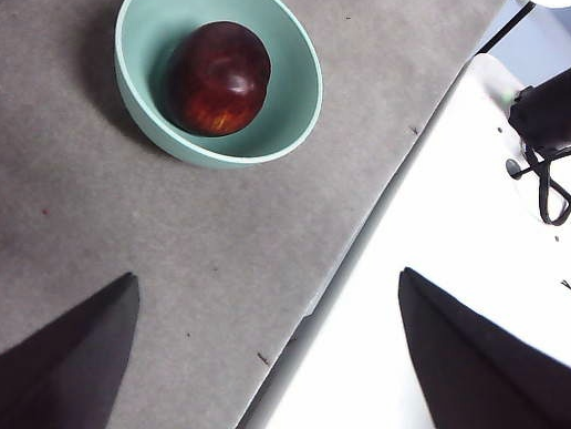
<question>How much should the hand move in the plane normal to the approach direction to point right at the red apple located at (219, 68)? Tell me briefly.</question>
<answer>You'd move 28mm left and 26mm up.</answer>
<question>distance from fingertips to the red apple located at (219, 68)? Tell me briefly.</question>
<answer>164mm from the fingertips.</answer>
